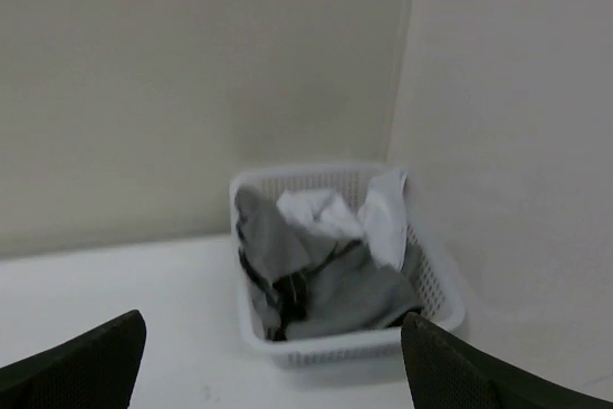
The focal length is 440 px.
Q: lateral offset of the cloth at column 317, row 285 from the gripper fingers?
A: right 4.0 cm
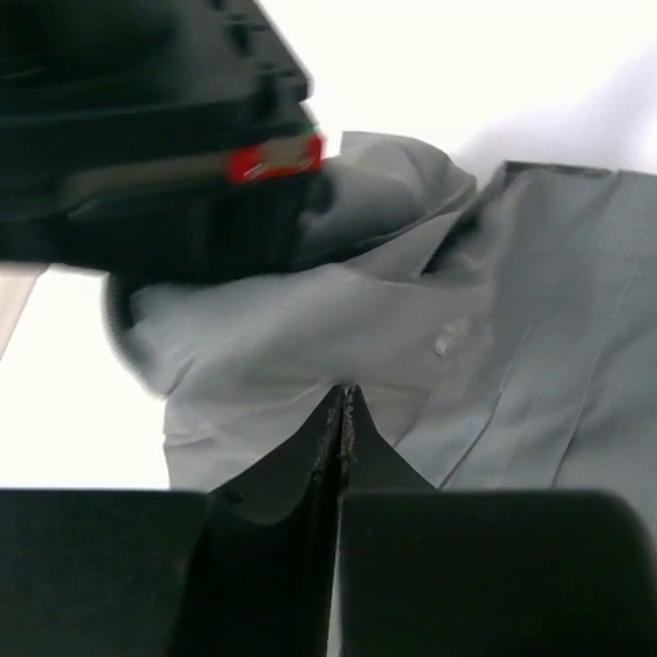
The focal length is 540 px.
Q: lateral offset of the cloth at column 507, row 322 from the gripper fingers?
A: right 8.9 cm
